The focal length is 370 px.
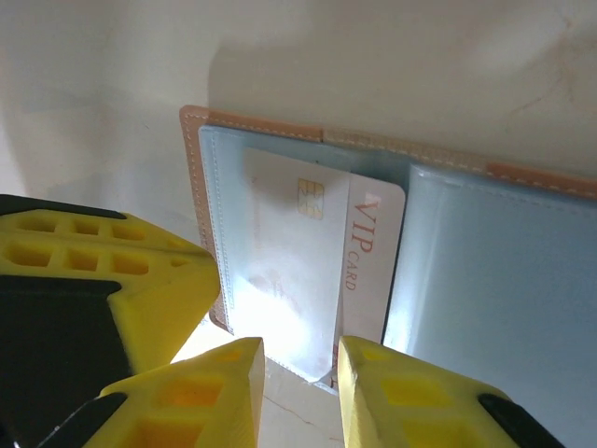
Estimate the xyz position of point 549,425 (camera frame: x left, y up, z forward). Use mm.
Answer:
(-62, -49, 88)

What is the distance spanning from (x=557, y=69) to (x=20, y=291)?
4.75 inches

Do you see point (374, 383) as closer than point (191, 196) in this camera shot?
Yes

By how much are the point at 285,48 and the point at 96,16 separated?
0.320ft

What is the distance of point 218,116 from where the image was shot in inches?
5.02

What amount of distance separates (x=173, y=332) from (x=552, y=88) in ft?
0.372

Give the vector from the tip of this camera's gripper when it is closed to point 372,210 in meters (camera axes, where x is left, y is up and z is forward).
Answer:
(-0.019, 0.037, 0.004)

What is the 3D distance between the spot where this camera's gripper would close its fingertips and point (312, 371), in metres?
0.053

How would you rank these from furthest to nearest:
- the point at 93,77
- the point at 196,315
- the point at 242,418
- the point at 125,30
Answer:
the point at 93,77
the point at 125,30
the point at 196,315
the point at 242,418

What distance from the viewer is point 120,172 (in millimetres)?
185

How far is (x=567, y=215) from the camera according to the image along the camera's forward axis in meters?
0.072

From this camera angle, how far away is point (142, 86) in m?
0.148

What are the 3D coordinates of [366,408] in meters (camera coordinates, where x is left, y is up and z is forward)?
(-0.011, -0.030, 0.060)

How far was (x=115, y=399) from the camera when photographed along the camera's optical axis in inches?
2.42

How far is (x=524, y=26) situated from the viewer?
70 millimetres

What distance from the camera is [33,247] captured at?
0.319 ft

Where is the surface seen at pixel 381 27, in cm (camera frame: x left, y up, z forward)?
(-2.0, 4.6, 8.6)

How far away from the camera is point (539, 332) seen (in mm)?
82

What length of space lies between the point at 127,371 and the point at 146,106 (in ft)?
0.342

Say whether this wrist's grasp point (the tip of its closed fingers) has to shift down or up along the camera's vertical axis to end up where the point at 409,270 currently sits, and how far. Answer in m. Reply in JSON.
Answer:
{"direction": "up", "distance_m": 0.022}

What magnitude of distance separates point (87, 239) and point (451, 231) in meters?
0.101

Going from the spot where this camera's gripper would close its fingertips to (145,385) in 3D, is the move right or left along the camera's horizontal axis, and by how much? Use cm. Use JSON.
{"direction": "left", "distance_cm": 2.9}

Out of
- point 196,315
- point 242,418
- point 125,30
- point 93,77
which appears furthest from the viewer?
point 93,77

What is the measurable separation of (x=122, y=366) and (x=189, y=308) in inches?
0.98

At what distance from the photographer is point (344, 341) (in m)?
0.087

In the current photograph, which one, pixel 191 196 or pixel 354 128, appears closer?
pixel 354 128

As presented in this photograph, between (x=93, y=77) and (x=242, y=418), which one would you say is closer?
(x=242, y=418)
